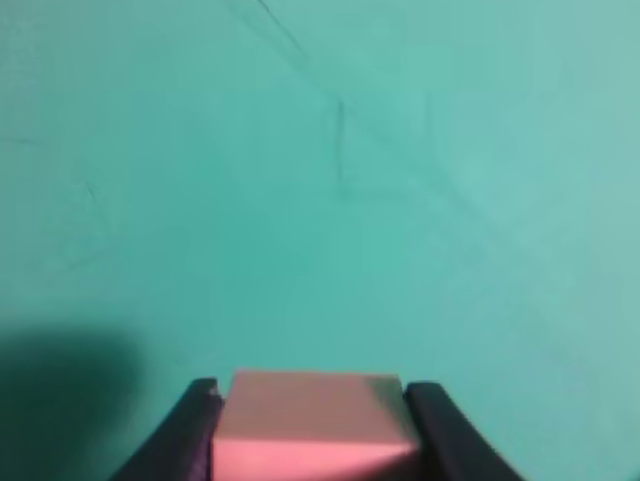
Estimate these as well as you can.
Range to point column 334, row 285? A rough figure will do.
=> 24 cm
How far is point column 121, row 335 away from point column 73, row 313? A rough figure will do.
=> 2 cm
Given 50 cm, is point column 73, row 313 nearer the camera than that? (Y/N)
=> Y
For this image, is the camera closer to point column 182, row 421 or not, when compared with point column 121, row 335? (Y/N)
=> Y
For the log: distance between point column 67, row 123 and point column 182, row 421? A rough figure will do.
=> 18 cm
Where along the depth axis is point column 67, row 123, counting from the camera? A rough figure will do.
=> 25 cm
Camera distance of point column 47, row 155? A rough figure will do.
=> 25 cm
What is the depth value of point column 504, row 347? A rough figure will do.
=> 25 cm
